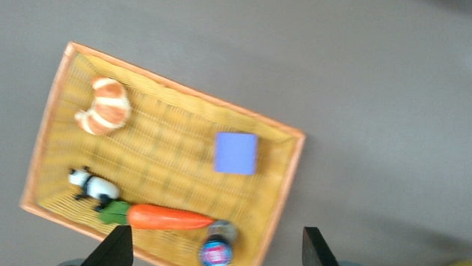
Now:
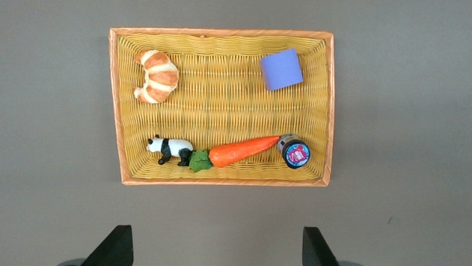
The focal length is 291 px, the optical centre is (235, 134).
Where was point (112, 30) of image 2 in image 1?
[71, 44]
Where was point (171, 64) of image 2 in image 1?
[124, 101]
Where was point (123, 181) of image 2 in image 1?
[23, 204]
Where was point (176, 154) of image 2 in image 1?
[95, 197]
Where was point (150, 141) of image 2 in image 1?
[73, 172]
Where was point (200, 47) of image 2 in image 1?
[163, 94]
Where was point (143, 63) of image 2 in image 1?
[95, 88]
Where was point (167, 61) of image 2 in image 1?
[120, 97]
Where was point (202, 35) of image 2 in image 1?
[162, 84]
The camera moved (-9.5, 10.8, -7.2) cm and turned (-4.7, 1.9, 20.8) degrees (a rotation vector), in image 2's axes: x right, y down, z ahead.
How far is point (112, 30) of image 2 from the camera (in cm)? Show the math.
Match in image 1: (71, 44)
Lens distortion: small
With the camera's turn undone = (71, 44) rotated by (4.7, -1.9, -20.8) degrees = (28, 85)
Parallax in x = 28 - 112 = -84 px
Pixels from centre = 28 - 235 = -207 px
Depth = (focal length * move right - pixels from centre * move ahead) / parallax = (291 * (-9.5) - (-207) * (-7.2)) / (-84) = (-2764.5 - 1490.4) / (-84) = -4254.9 / (-84) = 50.7 cm
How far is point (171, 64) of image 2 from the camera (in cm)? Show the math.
Match in image 1: (124, 101)
Lens distortion: small
With the camera's turn undone = (124, 101) rotated by (4.7, -1.9, -20.8) degrees = (103, 121)
Parallax in x = 103 - 171 = -68 px
Pixels from centre = 103 - 235 = -132 px
Depth = (focal length * move right - pixels from centre * move ahead) / parallax = (291 * (-9.5) - (-132) * (-7.2)) / (-68) = (-2764.5 - 950.4) / (-68) = -3714.9 / (-68) = 54.6 cm
